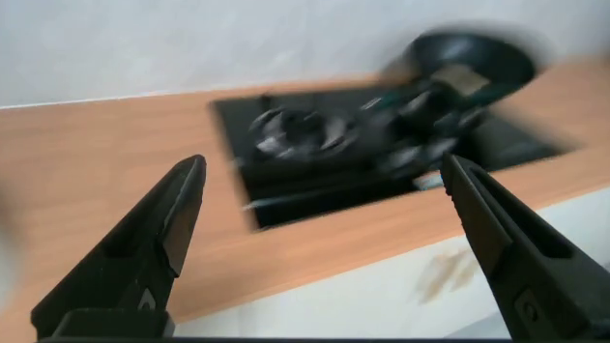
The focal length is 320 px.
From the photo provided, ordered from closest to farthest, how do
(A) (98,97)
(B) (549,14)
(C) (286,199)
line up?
(C) (286,199) < (A) (98,97) < (B) (549,14)

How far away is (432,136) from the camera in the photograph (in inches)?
26.17

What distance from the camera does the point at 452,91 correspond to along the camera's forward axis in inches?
26.30

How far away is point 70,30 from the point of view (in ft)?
1.958

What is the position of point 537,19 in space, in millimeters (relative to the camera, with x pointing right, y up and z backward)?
(755, 493, -1020)

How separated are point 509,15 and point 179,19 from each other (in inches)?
37.95

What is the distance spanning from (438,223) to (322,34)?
54.9 centimetres

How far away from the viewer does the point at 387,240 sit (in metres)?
0.472

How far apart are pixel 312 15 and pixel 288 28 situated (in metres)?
0.066

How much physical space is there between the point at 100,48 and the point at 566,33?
1442 mm

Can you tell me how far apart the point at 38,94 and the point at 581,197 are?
42.82 inches

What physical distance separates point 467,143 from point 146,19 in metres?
0.709

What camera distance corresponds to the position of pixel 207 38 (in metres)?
0.698

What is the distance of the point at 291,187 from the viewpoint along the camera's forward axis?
52.7 cm

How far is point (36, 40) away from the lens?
0.587 meters

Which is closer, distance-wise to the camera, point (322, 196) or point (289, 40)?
point (322, 196)

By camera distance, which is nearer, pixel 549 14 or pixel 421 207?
pixel 421 207

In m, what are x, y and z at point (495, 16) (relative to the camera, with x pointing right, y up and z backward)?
(0.579, 0.471, -0.956)

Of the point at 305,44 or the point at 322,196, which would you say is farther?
the point at 305,44

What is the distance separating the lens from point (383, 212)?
50.9 centimetres

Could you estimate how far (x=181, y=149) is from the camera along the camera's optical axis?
1.862ft

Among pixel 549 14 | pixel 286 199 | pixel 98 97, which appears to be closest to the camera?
pixel 286 199

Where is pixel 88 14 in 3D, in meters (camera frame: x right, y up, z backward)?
(-0.412, 0.300, -0.591)
